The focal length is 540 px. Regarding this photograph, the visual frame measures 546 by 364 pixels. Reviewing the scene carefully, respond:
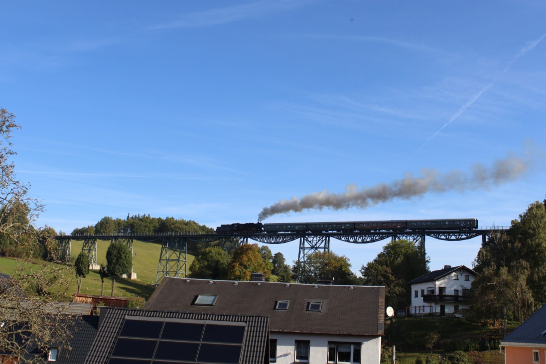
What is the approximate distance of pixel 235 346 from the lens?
14.3 metres

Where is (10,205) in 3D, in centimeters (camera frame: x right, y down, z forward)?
(-634, 57, 1311)

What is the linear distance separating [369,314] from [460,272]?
33919 mm

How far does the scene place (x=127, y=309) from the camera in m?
15.9

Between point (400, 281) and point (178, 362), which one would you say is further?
point (400, 281)

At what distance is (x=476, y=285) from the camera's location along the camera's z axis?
146 feet

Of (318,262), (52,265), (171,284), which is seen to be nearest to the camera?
(52,265)

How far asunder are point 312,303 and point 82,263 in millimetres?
48803

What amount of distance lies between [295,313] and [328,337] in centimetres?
245

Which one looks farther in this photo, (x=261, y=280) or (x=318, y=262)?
(x=318, y=262)

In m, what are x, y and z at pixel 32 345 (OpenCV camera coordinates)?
(-11.44, 7.78, 25.78)

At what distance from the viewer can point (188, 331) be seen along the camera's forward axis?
48.7ft

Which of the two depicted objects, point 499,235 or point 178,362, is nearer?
point 178,362

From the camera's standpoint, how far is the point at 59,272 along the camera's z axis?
13.2 m

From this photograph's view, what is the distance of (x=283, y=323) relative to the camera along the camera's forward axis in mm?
27095

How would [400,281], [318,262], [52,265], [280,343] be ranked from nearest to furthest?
[52,265] → [280,343] → [400,281] → [318,262]

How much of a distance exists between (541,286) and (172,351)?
38.0 meters

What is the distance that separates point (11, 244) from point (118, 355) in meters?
4.13

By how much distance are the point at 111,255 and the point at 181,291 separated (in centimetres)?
4428

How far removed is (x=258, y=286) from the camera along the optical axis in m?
31.4

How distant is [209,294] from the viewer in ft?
100

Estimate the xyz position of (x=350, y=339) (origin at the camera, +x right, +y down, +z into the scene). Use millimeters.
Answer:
(3740, 7578, 25984)

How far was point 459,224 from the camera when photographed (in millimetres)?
67478
